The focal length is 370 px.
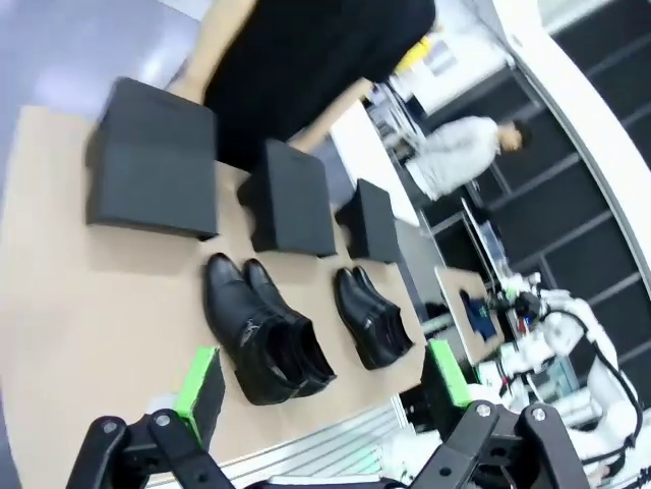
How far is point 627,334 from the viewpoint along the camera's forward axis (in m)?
3.501

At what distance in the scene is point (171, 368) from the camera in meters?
0.481

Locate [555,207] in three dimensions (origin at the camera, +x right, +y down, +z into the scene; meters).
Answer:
(3.155, -0.582, 4.342)

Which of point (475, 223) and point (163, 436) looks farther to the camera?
point (475, 223)

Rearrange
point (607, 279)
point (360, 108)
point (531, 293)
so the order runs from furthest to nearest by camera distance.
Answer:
point (607, 279) → point (360, 108) → point (531, 293)

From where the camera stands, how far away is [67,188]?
18.02 inches

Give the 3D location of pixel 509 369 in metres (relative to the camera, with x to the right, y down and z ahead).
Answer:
(1.117, 0.722, 1.970)

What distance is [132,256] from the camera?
20.17 inches

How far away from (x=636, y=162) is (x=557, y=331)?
3.996 m

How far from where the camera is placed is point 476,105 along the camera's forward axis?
5.062 meters

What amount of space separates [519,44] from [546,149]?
5.153 ft

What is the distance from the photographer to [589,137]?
142.90 inches

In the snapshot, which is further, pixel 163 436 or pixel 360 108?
pixel 360 108

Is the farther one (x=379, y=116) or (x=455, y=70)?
(x=455, y=70)

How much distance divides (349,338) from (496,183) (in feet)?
16.213

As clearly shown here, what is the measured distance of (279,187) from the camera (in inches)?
29.43

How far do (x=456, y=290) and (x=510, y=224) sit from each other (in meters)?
3.255

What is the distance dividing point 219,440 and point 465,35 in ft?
20.548

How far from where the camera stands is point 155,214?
1.670 feet

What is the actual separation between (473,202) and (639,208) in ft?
8.300

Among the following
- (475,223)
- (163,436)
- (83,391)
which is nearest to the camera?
(163,436)

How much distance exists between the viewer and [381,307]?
34.72 inches

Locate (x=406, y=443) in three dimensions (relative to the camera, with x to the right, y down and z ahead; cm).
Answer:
(24.3, 57.7, 98.1)
